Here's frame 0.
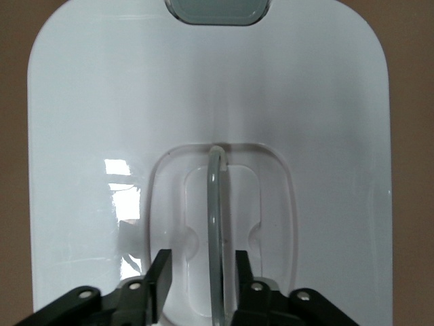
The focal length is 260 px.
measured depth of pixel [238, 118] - 21.9 centimetres
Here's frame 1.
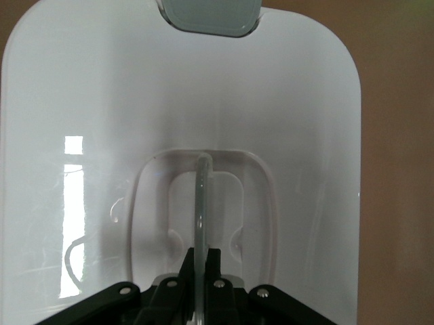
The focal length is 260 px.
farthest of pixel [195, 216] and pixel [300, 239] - Pixel [300, 239]
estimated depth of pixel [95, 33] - 18.7 centimetres
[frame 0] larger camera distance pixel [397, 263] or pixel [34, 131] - Pixel [397, 263]
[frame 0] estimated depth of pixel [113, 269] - 21.3 centimetres
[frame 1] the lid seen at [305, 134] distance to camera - 22.3 centimetres
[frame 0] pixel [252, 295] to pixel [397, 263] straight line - 20.1 centimetres
